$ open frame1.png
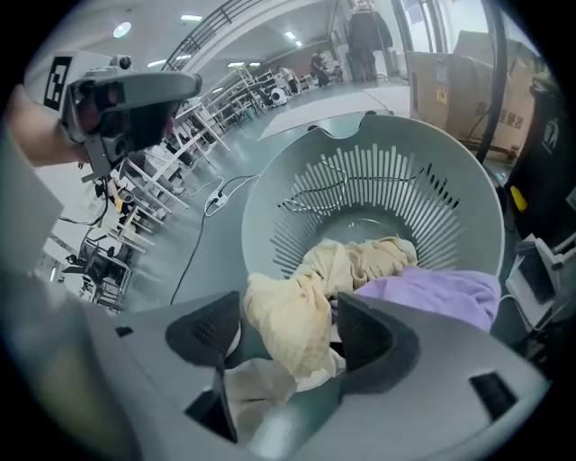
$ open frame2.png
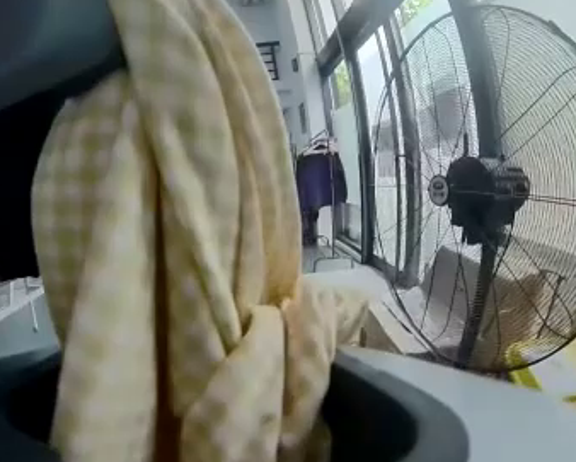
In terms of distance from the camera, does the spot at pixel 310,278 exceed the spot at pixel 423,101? yes
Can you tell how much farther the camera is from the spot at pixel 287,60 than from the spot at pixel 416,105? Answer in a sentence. The spot at pixel 287,60 sits 201.9 centimeters further back.
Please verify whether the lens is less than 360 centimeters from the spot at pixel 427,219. yes
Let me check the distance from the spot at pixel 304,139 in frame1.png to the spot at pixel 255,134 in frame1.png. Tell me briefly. About 173.7 centimeters.
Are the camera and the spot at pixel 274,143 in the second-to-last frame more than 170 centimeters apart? no
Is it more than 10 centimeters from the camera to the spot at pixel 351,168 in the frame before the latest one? yes
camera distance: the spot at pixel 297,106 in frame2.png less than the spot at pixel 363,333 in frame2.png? no
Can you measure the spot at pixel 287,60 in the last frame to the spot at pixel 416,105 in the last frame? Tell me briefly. Somewhere around 290.9 centimeters.
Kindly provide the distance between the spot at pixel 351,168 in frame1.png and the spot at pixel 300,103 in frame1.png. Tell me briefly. Around 258.8 centimeters.
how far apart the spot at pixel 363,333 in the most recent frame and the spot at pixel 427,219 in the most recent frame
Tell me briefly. About 115.5 centimeters.
